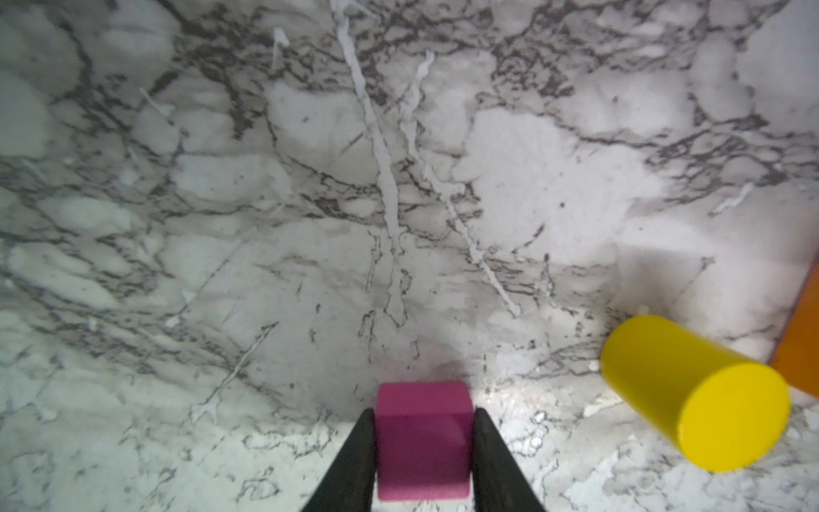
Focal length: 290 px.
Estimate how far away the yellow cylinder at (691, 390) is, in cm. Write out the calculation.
Actual size ≈ 2.8 cm
Edge pixels: (669, 439), (714, 342)
Size in the image = √((714 − 669)² + (439 − 342)²) = 107 px
Distance from the camera = focal length × actual size ÷ size in the image = 290 × 2.8 ÷ 107 = 7.6 cm
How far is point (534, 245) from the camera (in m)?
0.093
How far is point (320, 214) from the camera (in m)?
0.088
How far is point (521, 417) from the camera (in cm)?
10.5
